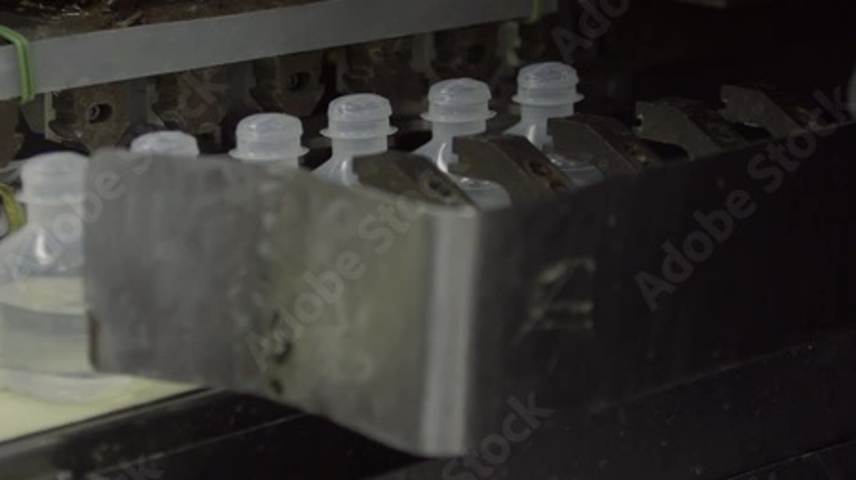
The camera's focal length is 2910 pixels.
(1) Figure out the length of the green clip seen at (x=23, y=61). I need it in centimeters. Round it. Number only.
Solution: 4
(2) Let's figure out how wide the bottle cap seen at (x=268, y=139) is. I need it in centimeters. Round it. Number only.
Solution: 3
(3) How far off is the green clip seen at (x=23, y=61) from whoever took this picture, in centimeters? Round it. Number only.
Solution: 149
